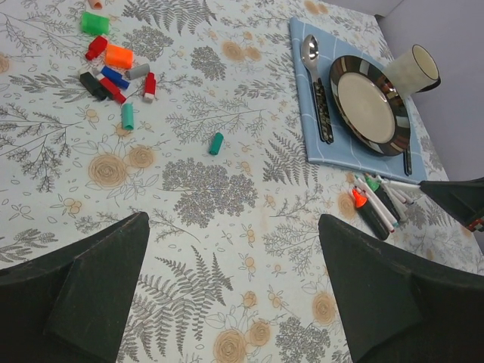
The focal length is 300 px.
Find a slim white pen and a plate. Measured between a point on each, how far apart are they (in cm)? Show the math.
Slim white pen: at (358, 181), depth ≈ 51.6 cm
Plate: at (370, 105), depth ≈ 60.2 cm
Difference across the image ≈ 16.8 cm
Depth difference = 60.2 - 51.6 = 8.6 cm
Straight-line distance = sqrt(difference across the image^2 + depth difference^2) = sqrt(16.8^2 + 8.6^2) = 18.9 cm
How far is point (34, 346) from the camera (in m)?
0.069
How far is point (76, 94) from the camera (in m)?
0.336
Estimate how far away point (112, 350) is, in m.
0.108
